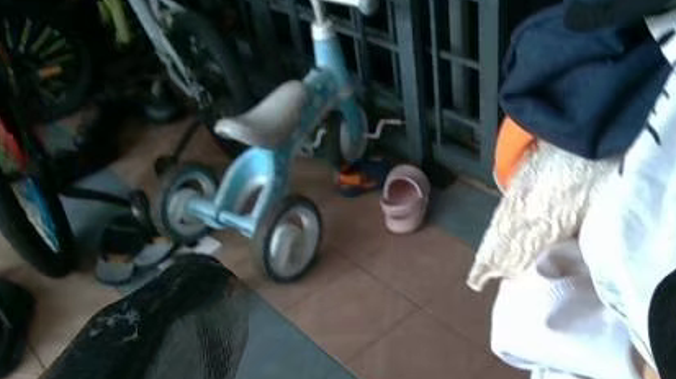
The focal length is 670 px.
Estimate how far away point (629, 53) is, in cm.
28.6
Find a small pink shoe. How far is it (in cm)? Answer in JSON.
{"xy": [408, 188], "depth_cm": 141.1}
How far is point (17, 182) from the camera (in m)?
1.290
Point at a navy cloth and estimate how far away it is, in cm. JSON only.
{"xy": [581, 90], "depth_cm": 30.1}
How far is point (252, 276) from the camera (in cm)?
131.3
